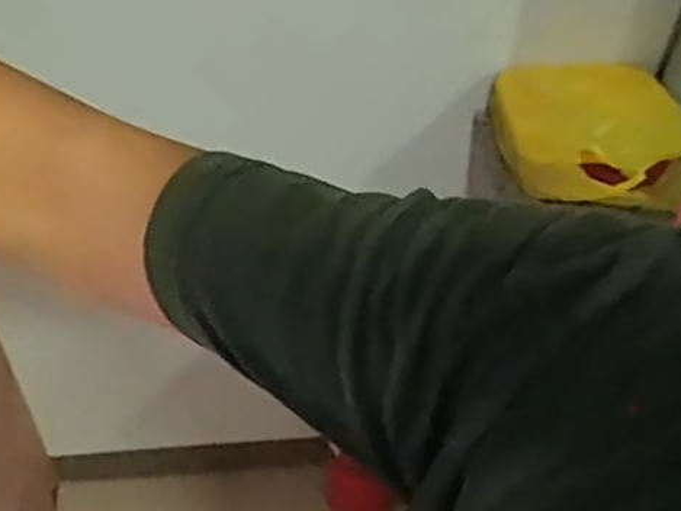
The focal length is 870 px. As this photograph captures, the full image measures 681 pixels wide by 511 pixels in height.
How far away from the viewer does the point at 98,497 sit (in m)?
1.647

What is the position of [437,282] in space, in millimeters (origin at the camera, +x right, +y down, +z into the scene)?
(32, 9, 282)

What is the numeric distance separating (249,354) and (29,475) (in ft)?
4.654

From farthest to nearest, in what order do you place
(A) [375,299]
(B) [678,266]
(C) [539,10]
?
(C) [539,10] → (A) [375,299] → (B) [678,266]

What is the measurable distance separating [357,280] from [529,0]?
32.64 inches

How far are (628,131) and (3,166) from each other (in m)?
0.694

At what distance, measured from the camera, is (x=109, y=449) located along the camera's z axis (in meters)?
1.595

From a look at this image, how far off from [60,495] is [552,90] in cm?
120.4

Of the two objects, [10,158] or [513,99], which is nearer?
[10,158]

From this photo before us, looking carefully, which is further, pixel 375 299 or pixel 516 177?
pixel 516 177

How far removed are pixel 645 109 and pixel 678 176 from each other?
0.081 m

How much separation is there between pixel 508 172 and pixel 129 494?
3.487 feet

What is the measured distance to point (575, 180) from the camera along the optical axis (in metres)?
0.897

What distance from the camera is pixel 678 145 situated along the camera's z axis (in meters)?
0.882

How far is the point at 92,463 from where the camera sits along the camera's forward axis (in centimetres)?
166.0

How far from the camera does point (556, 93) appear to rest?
0.939 m

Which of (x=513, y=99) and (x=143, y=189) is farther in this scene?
(x=513, y=99)

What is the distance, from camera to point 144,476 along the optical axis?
1.683m

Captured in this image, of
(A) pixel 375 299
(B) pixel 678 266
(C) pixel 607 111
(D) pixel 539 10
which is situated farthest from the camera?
(D) pixel 539 10

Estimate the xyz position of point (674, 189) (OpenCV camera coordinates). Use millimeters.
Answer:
(346, -69, 900)

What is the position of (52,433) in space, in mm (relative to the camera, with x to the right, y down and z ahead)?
(-516, 319, 1562)

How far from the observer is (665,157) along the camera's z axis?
0.887 meters

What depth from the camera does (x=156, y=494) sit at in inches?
65.62
